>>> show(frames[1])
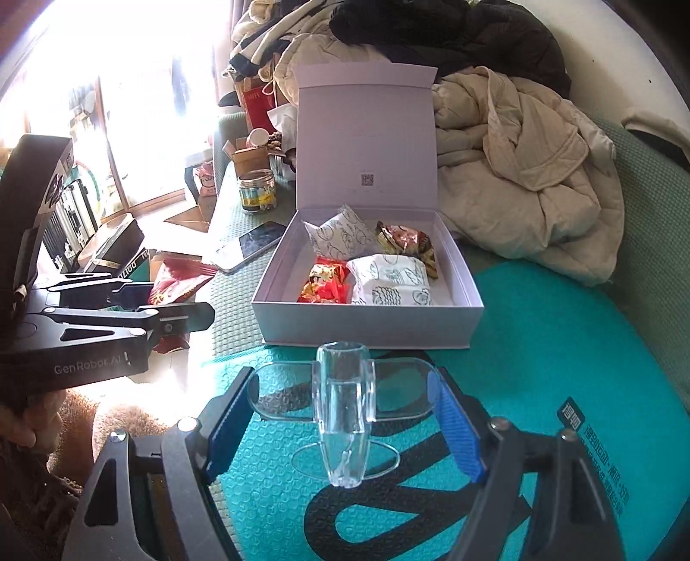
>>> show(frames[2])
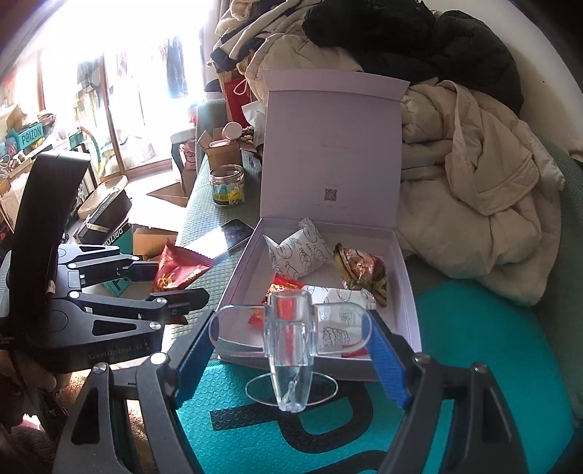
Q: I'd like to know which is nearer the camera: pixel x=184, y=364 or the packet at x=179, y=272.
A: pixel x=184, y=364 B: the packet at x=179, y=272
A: A
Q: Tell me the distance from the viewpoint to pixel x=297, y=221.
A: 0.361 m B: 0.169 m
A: A
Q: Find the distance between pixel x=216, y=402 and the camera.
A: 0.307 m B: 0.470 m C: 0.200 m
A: C
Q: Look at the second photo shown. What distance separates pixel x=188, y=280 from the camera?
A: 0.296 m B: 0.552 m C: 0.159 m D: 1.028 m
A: C
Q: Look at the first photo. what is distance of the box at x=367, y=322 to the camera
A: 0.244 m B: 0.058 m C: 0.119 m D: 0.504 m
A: A
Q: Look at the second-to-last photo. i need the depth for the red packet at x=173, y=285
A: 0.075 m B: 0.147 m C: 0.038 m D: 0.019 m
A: B
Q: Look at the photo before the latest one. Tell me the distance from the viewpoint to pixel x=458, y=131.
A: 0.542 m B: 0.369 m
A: B
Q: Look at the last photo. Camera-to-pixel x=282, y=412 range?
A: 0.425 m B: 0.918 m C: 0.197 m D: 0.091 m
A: C
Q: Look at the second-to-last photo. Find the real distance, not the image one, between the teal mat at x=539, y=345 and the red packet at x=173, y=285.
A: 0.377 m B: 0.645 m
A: A
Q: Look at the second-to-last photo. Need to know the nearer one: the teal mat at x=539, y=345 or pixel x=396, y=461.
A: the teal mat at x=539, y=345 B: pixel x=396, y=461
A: B
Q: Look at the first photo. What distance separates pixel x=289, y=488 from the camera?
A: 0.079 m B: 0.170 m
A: B
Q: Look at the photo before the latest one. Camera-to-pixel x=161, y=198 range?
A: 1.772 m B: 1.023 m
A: A
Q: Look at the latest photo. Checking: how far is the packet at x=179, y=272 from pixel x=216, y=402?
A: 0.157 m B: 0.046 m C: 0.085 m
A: A
